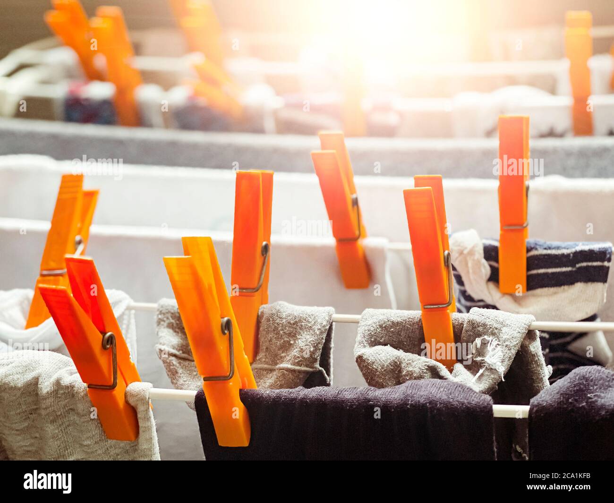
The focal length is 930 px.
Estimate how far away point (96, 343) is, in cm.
33.8
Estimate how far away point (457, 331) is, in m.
0.362
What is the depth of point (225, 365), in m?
0.330
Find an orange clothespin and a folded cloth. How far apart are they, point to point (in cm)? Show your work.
Orange clothespin: pixel (214, 338), depth: about 32.4 cm
Folded cloth: pixel (360, 423), depth: about 32.7 cm
Difference across the image: about 5.9 cm
Depth difference = 32.7 - 32.4 = 0.3 cm
Total distance = sqrt(difference across the image^2 + depth difference^2) = sqrt(5.9^2 + 0.3^2) = 5.9 cm
